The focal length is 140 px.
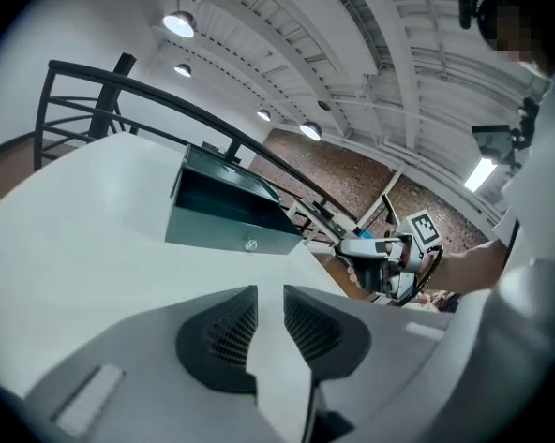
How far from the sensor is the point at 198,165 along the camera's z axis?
0.799 feet

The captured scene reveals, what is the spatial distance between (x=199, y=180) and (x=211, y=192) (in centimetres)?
3.9

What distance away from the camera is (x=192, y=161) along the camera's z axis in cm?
23.8

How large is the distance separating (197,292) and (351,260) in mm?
261

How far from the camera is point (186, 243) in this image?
16.2cm

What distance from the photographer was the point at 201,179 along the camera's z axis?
251 mm

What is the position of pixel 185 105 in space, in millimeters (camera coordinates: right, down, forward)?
(-534, -679, 582)

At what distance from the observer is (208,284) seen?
14.7 centimetres

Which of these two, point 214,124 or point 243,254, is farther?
point 214,124

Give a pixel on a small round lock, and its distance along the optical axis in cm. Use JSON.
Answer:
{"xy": [250, 245], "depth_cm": 20.5}

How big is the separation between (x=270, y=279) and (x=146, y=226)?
19.5 centimetres

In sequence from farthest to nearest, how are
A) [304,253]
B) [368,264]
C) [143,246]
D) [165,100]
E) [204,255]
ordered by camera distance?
[165,100]
[304,253]
[368,264]
[204,255]
[143,246]

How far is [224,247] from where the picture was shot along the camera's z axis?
0.202 m

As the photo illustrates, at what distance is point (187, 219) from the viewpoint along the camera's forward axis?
141 millimetres

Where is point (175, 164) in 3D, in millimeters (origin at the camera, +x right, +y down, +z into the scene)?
(-303, -170, 346)

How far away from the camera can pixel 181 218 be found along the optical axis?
0.447ft

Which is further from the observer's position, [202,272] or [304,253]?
[304,253]

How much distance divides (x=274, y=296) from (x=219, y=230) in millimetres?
122
